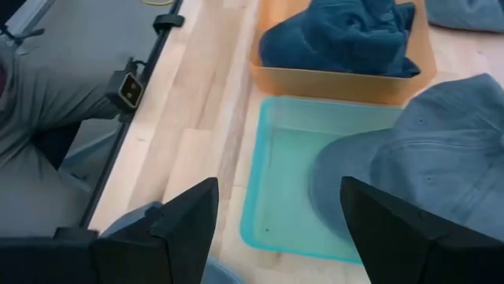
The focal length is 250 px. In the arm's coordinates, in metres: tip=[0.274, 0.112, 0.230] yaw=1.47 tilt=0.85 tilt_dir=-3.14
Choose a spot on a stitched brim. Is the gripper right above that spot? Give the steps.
Stitched brim: at (343, 160)
Spot straight below the gripper: (283, 245)
Gap right in the picture ≈ 0.088 m
Gap up in the picture ≈ 0.107 m
Picture right, in the arm's axes = (cos(yaw), sin(yaw)) = (cos(1.47), sin(1.47)) = (0.101, 0.995)
Picture up, in the arm's axes = (-sin(yaw), cos(yaw)) = (-0.995, 0.101)
Move = gap right × picture right + gap up × picture up = 0.088 × (0.101, 0.995) + 0.107 × (-0.995, 0.101) = (-0.098, 0.098) m
Target = tip + move = (0.274, 0.112) + (-0.098, 0.098) = (0.176, 0.210) m
Length of the move = √((-0.098)² + 0.098²) = 0.139 m
Lined up (within 0.02 m)? 0.139 ≥ 0.02, so no
